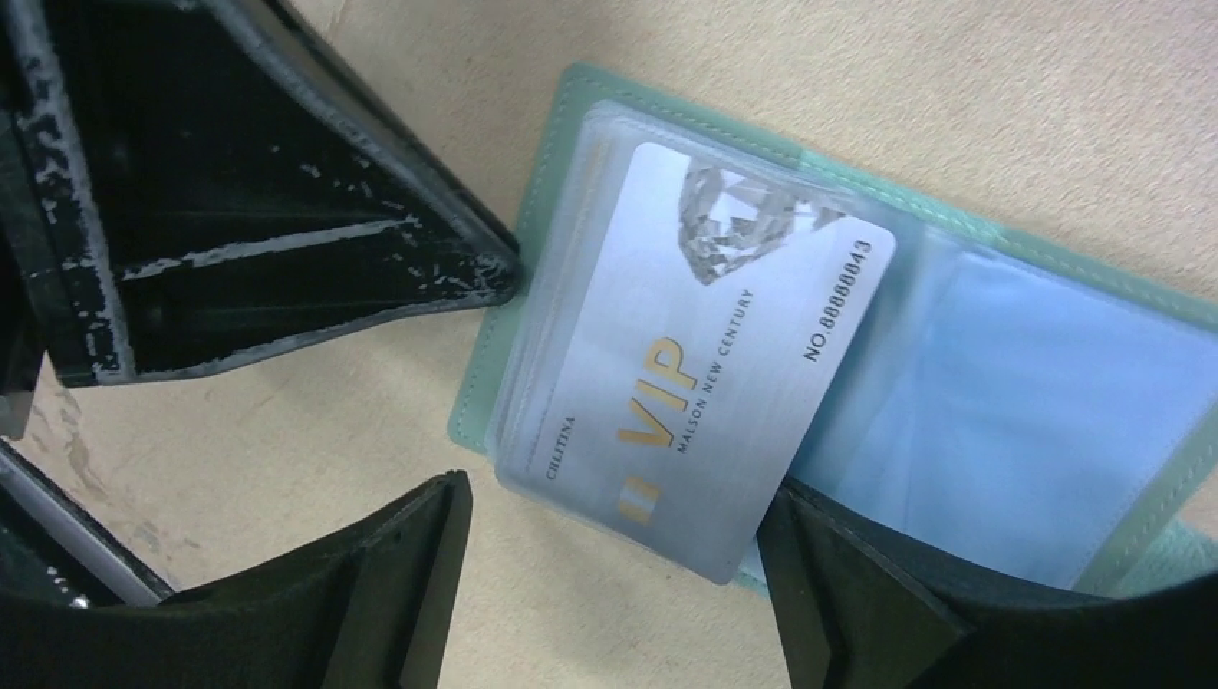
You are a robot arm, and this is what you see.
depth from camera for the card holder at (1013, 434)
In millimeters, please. Approximately 138 millimeters.
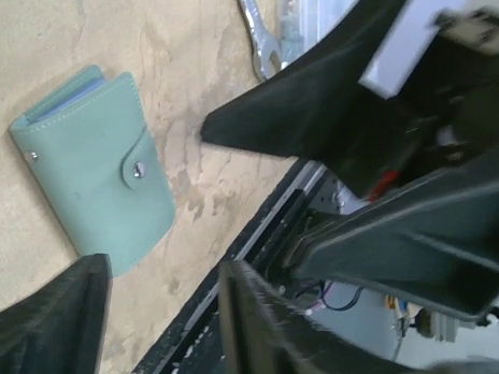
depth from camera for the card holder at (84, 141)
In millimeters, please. Approximately 245 millimeters.
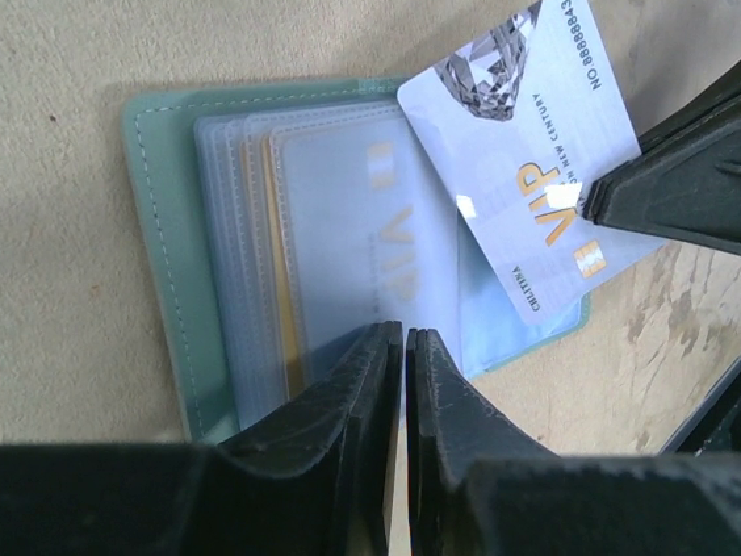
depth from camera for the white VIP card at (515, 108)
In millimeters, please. Approximately 150 millimeters.
